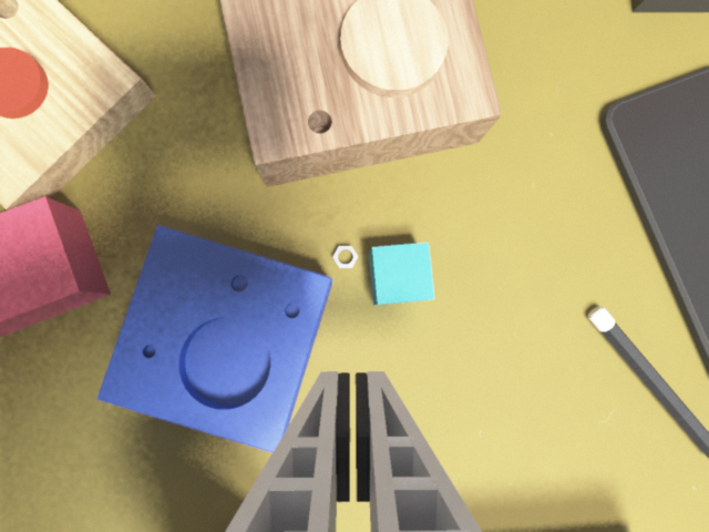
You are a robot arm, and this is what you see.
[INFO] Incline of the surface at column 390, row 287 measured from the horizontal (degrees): 0
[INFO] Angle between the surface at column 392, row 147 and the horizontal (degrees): 90
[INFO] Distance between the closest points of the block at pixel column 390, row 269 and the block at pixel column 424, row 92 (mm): 39
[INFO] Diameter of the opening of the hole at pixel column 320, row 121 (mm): 9
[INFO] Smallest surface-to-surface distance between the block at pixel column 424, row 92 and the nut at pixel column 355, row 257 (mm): 34
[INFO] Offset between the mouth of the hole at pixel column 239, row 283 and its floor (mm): 4
